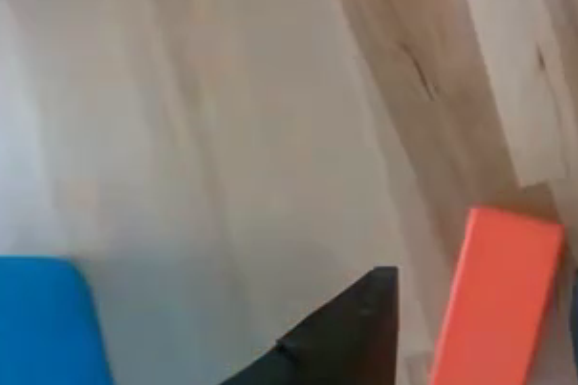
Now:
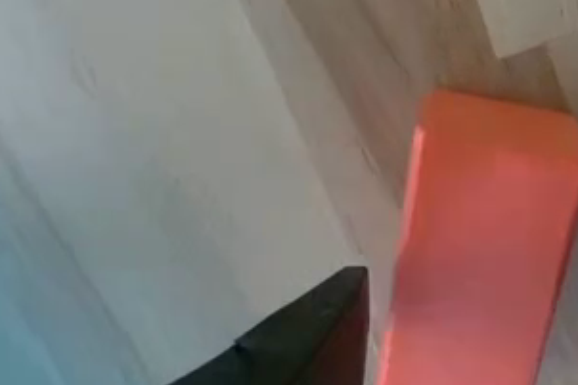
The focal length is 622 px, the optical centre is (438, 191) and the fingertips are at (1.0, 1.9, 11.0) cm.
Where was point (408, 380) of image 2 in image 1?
[450, 369]
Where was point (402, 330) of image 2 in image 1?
[450, 334]
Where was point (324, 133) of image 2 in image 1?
[415, 226]
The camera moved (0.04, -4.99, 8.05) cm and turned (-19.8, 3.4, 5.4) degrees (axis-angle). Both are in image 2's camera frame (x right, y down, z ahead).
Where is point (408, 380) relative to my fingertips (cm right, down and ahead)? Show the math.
Same point in image 1: (450, 369)
Lens distortion: small
Without the rotation = (450, 369) rotated by (19.8, -3.4, -5.4) degrees = (419, 149)
Shift in y = 149 - 380 = -231 px
Pixels from centre = 149 - 191 = -42 px
Depth = (focal length * move down - pixels from centre * move ahead) / shift = (622 * (-4.99) - (-42) * 8.05) / (-231) = (-3103.78 - (-338.1)) / (-231) = -2765.68 / (-231) = 12.0 cm
Right of the camera = (x - centre x) * depth / focal length = (408 - 438) * 12.0 / 622 = -0.6 cm
Down from the camera = (y - centre y) * depth / focal length = (380 - 191) * 12.0 / 622 = 3.6 cm
Offset = (right, down, depth) - fingertips = (-0.6, 3.6, 12.0) - (1.0, 1.9, 11.0) = (-1.6, 1.7, 1.0) cm
Between the fingers? no
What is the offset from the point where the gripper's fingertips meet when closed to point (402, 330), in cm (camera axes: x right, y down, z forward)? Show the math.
Same point in image 1: (450, 334)
Lens distortion: small
Without the rotation = (450, 334) rotated by (19.8, -3.4, -5.4) degrees = (416, 117)
Shift in y = 117 - 330 = -213 px
Pixels from centre = 117 - 191 = -74 px
Depth = (focal length * move down - pixels from centre * move ahead) / shift = (622 * (-4.99) - (-74) * 8.05) / (-213) = (-3103.78 - (-595.7)) / (-213) = -2508.08 / (-213) = 11.8 cm
Right of the camera = (x - centre x) * depth / focal length = (402 - 438) * 11.8 / 622 = -0.7 cm
Down from the camera = (y - centre y) * depth / focal length = (330 - 191) * 11.8 / 622 = 2.6 cm
Offset = (right, down, depth) - fingertips = (-0.7, 2.6, 11.8) - (1.0, 1.9, 11.0) = (-1.7, 0.7, 0.8) cm
Between the fingers? yes
